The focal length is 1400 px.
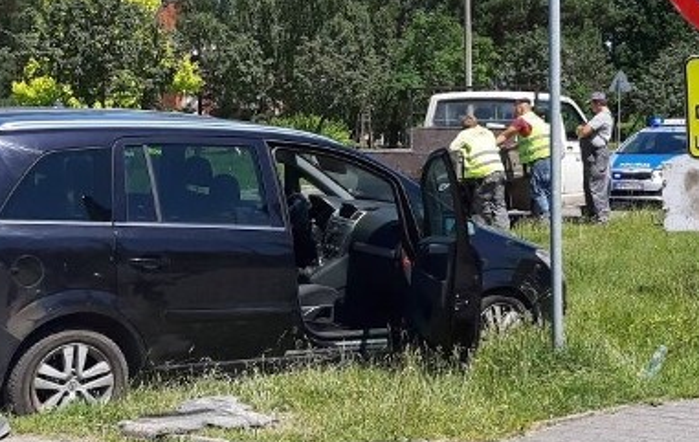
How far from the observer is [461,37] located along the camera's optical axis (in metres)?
62.8

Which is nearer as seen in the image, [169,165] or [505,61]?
[169,165]

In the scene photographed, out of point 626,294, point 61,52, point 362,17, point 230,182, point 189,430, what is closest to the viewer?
point 189,430

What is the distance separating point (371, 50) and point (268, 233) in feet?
175

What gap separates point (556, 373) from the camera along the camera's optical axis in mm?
7724

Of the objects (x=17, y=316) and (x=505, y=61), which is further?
(x=505, y=61)

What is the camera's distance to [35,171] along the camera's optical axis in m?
7.60

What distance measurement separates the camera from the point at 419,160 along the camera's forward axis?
2066 cm

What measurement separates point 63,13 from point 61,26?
1.60 feet

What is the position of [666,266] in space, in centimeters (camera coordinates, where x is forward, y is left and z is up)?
(1317, -303, -44)

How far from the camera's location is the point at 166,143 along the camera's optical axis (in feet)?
26.2

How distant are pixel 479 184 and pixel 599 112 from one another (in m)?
3.99

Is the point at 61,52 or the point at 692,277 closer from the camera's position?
the point at 692,277

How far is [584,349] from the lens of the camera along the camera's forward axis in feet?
26.4

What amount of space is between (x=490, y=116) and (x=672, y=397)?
51.5 feet

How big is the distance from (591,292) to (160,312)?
4632mm

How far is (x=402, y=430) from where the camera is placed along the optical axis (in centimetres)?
670

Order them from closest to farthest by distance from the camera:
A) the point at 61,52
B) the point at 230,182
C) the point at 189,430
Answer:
1. the point at 189,430
2. the point at 230,182
3. the point at 61,52

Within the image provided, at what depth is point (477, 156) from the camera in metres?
16.1

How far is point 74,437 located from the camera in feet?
22.9

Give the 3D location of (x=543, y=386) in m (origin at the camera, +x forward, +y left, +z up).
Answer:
(7.50, -1.05, -0.89)

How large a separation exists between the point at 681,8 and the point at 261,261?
349 centimetres

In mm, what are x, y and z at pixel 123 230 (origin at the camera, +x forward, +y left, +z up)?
(7690, 1219, -51)
